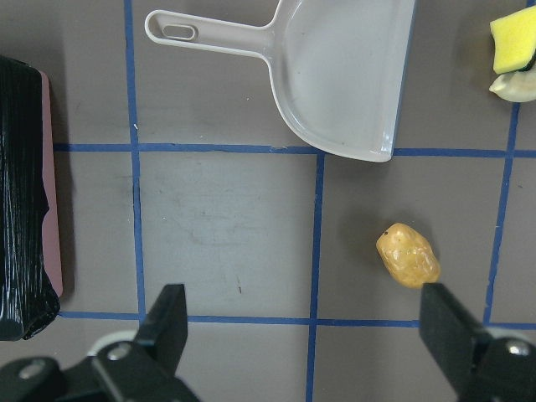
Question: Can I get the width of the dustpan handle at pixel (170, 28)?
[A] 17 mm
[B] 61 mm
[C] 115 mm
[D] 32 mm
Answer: D

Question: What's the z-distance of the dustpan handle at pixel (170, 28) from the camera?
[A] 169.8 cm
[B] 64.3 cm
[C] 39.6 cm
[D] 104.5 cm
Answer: C

